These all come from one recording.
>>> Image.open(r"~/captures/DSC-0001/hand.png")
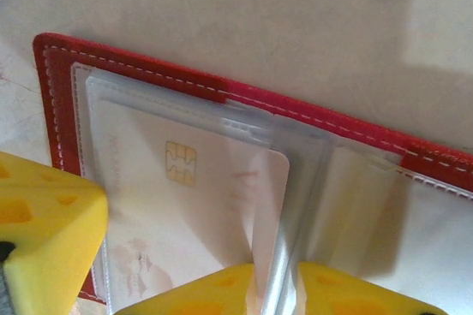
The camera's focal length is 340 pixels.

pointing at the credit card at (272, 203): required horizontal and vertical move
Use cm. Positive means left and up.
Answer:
+0.1, +2.5
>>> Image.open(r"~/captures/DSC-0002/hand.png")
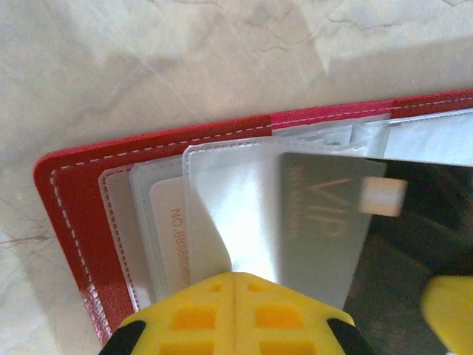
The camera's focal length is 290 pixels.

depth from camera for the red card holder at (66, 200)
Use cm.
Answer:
7.0
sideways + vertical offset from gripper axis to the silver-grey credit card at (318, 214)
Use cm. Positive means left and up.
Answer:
-2.7, +2.1
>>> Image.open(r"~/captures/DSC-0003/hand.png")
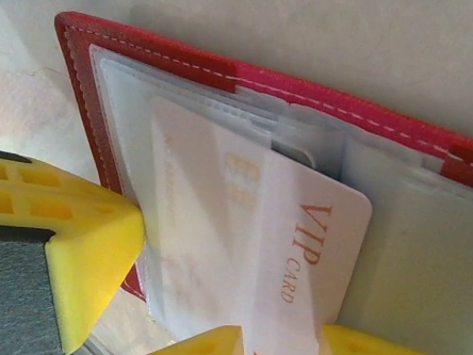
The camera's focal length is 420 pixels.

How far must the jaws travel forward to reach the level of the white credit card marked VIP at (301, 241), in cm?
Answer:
0.7
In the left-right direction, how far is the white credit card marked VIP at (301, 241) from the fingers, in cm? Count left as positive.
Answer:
-0.4
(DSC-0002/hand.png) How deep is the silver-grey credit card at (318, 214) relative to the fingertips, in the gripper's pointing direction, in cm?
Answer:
1.0
